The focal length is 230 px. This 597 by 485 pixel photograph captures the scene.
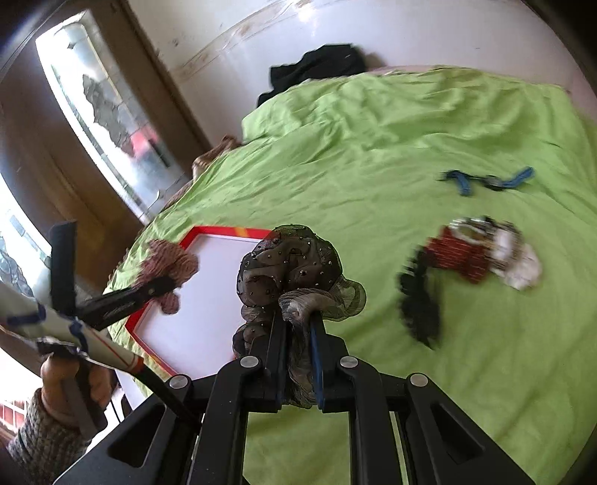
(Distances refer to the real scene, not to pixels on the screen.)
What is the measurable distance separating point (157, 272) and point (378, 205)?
1.118ft

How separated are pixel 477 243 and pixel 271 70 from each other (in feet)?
2.71

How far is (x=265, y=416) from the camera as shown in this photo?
0.20 metres

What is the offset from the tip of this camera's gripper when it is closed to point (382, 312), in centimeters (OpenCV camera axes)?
(10.0, 2.7, 11.7)

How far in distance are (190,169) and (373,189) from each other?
1093mm

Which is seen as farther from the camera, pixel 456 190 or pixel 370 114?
pixel 370 114

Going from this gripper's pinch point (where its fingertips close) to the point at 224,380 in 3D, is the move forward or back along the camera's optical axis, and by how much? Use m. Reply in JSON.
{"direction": "back", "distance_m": 0.062}

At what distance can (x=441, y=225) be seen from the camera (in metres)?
0.29

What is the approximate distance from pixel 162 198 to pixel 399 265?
3.842 ft

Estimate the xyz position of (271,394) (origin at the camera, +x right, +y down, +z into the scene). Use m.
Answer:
(-0.008, 0.045, 0.065)

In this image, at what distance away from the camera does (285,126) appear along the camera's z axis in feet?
1.99

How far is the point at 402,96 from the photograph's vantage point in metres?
0.39

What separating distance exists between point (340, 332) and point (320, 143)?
0.47 m

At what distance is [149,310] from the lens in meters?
0.37

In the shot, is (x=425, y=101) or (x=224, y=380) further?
(x=425, y=101)

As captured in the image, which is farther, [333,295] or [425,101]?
[425,101]

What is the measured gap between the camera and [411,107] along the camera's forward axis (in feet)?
1.25

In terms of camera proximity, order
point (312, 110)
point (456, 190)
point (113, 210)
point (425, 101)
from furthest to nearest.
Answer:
point (113, 210)
point (312, 110)
point (425, 101)
point (456, 190)

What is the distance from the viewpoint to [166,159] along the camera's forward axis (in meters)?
0.99

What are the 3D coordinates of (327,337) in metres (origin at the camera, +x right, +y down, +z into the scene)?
(0.014, 0.034, 0.094)

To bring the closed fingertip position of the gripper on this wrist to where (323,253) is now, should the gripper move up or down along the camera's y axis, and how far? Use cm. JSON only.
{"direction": "up", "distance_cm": 3.9}

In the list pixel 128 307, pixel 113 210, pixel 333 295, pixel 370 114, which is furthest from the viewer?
pixel 113 210

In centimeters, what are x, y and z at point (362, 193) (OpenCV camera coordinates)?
(12.2, -11.6, 39.1)

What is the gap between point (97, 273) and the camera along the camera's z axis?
0.80m

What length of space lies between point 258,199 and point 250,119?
0.40m

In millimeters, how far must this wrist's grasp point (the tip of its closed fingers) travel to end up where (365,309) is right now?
153

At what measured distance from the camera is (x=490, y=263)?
20.9 centimetres
